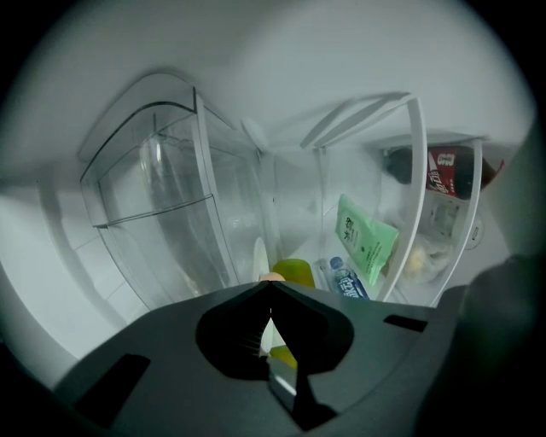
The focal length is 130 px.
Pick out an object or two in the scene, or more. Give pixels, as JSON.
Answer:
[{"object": "egg", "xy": [271, 277]}]

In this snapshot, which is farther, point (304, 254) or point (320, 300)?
point (304, 254)

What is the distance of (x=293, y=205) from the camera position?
36.1cm

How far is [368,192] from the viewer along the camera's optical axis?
331 millimetres

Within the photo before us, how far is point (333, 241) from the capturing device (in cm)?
40.0

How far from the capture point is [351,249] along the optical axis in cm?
21.2

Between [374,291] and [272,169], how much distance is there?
0.452 metres

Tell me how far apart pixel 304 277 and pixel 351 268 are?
0.143m

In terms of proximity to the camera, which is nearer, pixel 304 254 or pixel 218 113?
pixel 218 113

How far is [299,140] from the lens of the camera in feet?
0.766

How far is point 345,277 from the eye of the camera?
0.935 ft

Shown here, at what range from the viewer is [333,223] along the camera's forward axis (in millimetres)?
377

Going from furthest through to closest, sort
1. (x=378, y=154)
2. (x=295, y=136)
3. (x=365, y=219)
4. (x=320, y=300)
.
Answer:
1. (x=378, y=154)
2. (x=295, y=136)
3. (x=365, y=219)
4. (x=320, y=300)

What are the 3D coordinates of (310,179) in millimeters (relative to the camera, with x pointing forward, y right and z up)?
(333, 109, 107)

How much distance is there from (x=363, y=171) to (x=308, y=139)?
21.2 cm

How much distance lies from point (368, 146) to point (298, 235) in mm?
336

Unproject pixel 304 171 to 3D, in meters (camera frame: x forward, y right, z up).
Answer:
(0.327, 0.091, 0.126)

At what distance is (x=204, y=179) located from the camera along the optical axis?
0.241ft
